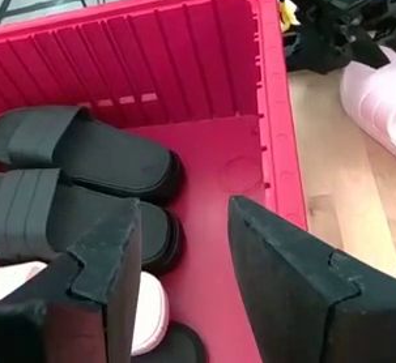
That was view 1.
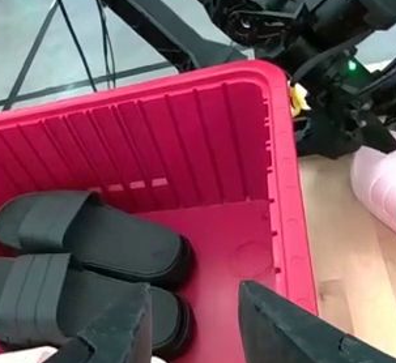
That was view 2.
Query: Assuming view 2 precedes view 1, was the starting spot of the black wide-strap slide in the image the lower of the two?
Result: yes
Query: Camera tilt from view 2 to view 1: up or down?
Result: down
